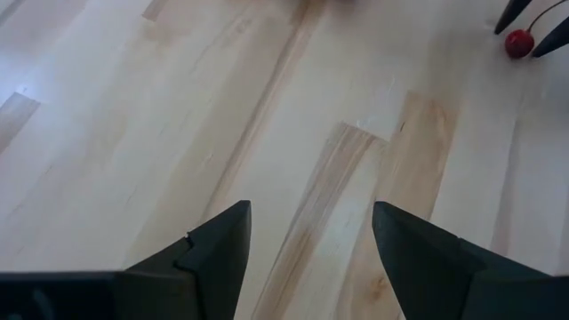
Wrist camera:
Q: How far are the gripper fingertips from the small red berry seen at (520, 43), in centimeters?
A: approximately 24.1 cm
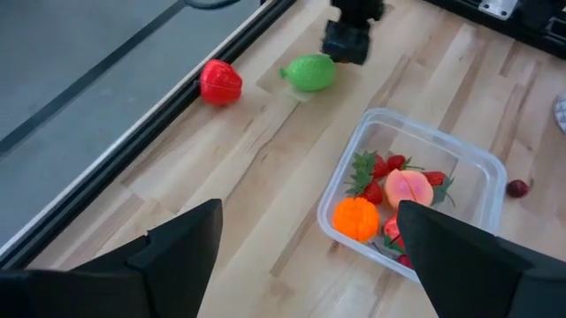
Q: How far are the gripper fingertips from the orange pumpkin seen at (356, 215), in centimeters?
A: approximately 22.4 cm
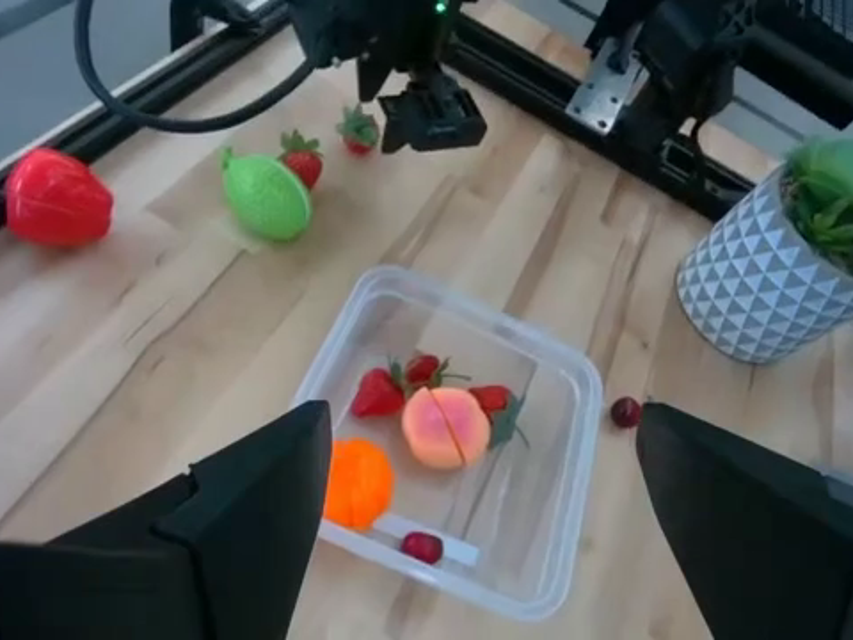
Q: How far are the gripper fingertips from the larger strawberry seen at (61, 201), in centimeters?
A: approximately 35.1 cm
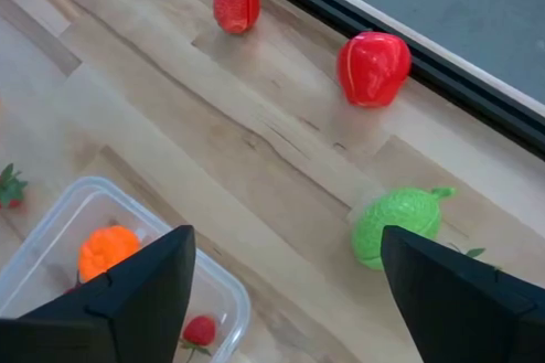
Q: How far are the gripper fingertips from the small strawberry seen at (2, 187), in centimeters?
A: approximately 34.0 cm
